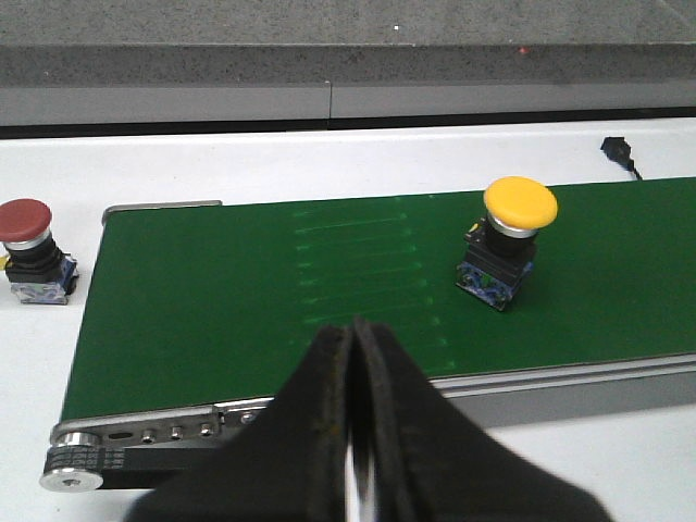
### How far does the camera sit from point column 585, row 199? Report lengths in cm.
40.4 centimetres

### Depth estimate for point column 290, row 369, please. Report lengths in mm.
293 millimetres

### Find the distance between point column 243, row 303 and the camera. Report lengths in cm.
32.2 centimetres

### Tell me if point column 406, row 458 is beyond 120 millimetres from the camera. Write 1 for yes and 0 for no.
0

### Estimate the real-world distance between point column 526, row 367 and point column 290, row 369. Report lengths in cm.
13.2 centimetres

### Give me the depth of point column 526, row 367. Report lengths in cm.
30.3 centimetres

